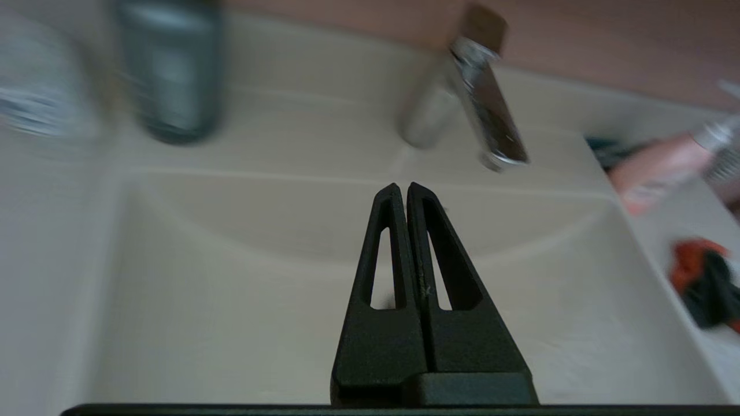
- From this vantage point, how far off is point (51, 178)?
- Roughly 36.9 centimetres
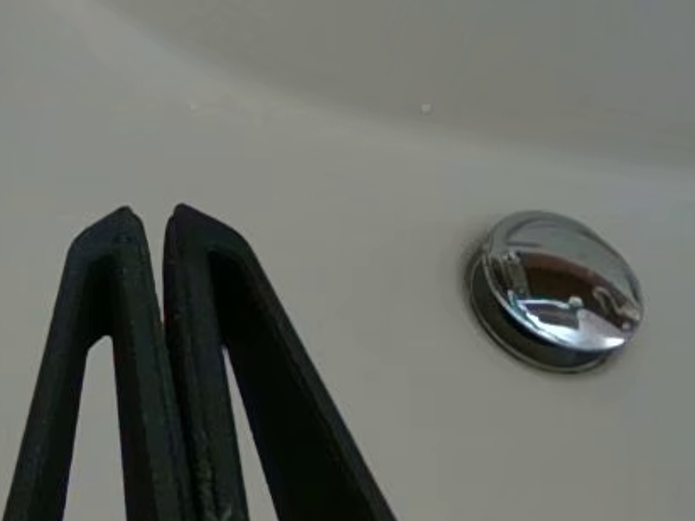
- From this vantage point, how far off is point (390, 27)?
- Roughly 49.5 centimetres
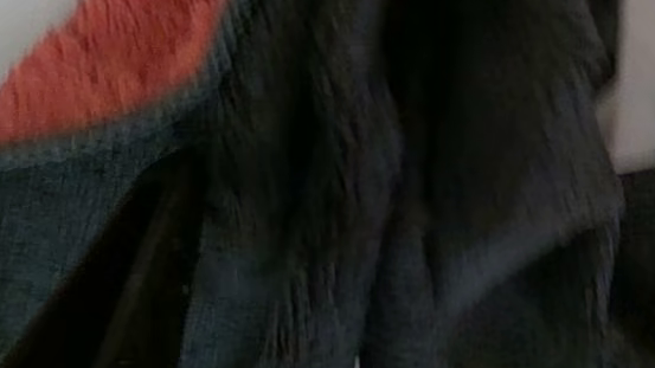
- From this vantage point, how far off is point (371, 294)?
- Roughly 12.7 centimetres
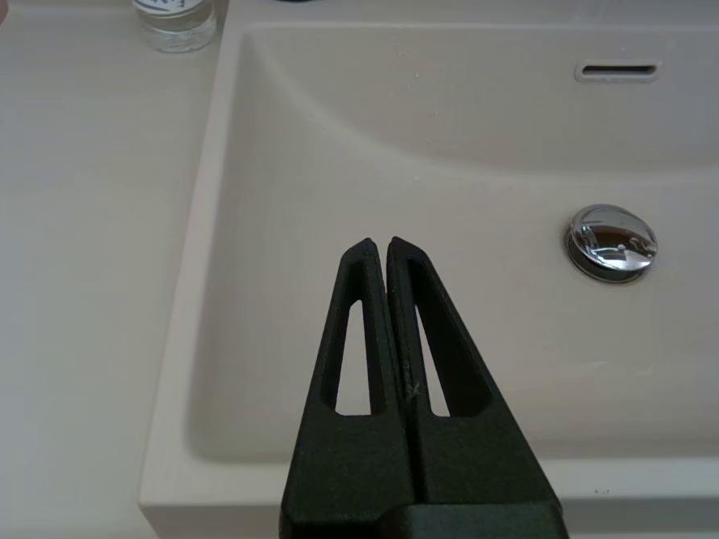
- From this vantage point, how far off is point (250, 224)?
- Roughly 32.6 centimetres
